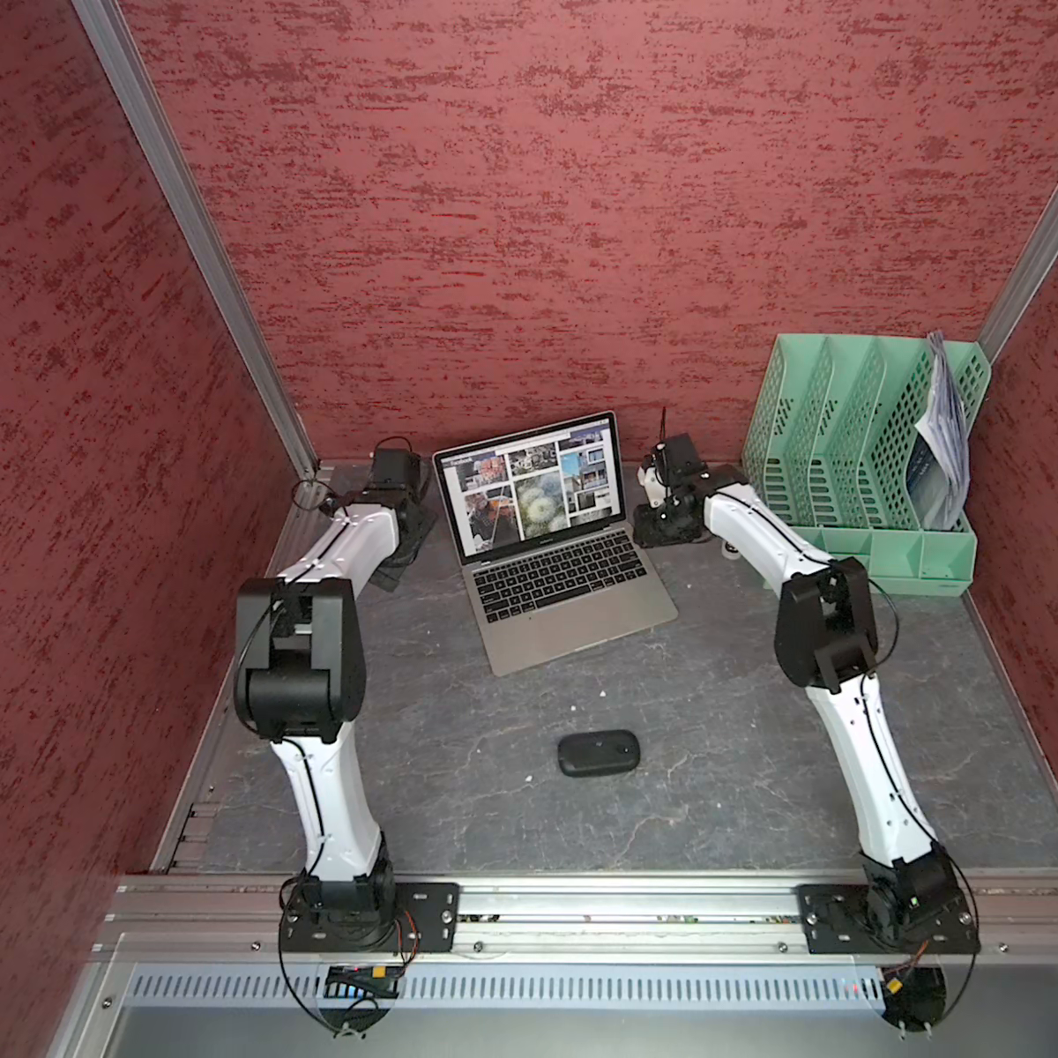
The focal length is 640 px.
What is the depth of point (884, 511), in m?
1.151
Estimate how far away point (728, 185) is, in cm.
86.5
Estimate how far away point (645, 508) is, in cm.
99.4
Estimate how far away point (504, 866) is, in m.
0.796
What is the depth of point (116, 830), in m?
0.772
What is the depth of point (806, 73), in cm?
76.5
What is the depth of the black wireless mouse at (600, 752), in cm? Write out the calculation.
Physical size ≈ 11.3 cm
Endpoints: (559, 752), (642, 752)
Size in the image = 642 − 559 = 83 px
Depth = focal length × physical size / size in the image = 640 × 11.3 / 83 = 87.1 cm
